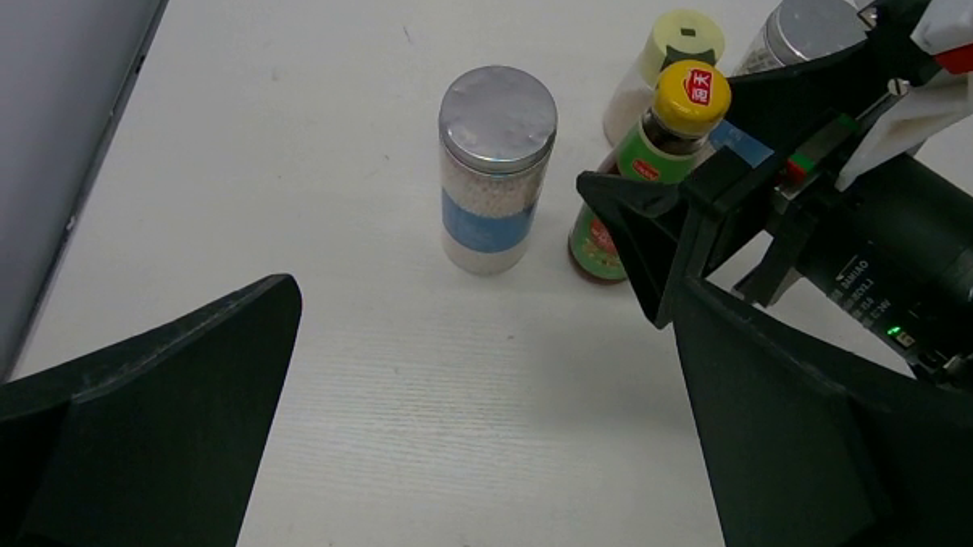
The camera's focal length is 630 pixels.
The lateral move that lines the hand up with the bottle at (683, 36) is 11.2 cm right.
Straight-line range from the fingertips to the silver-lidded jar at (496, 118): 16.1 cm.
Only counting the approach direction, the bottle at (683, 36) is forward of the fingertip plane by 25.3 cm.
